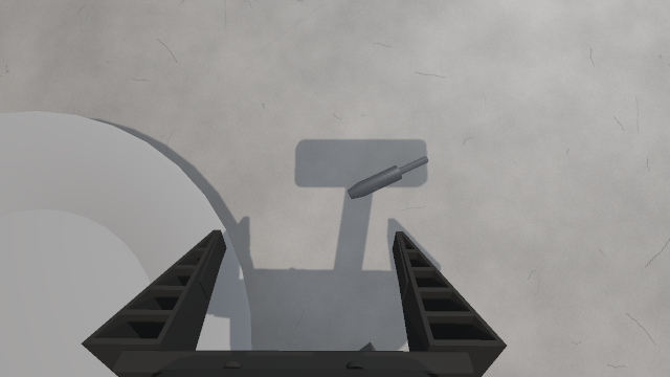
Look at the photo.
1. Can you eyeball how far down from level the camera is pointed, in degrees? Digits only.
83
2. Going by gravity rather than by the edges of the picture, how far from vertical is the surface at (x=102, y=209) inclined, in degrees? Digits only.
72
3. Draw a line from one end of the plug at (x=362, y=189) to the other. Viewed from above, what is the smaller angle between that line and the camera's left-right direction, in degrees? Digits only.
25
